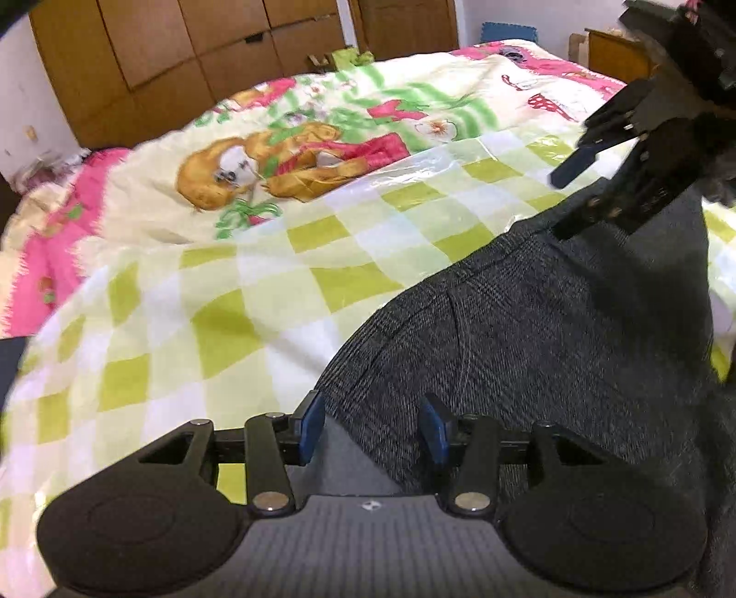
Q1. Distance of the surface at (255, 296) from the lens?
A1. 249 millimeters

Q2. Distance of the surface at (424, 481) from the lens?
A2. 153 millimeters

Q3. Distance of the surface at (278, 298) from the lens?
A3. 244 millimeters

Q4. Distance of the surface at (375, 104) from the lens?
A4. 574 millimeters

